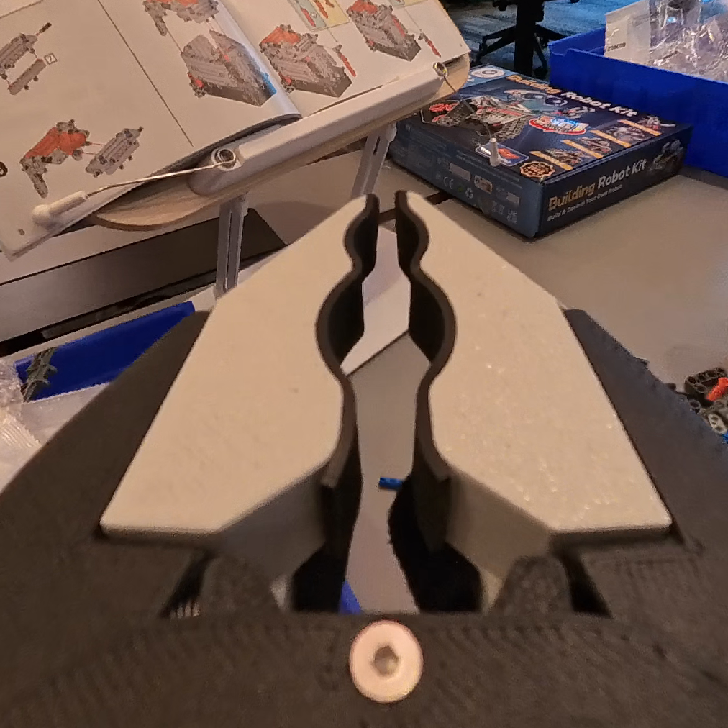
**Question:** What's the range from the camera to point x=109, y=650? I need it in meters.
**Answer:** 0.057

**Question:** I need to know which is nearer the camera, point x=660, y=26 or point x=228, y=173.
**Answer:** point x=228, y=173

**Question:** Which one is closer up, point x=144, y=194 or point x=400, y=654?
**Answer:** point x=400, y=654

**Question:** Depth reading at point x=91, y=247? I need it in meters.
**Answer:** 0.585

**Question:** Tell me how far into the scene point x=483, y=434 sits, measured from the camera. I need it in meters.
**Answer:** 0.076

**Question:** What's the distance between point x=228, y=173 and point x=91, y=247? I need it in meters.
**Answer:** 0.346

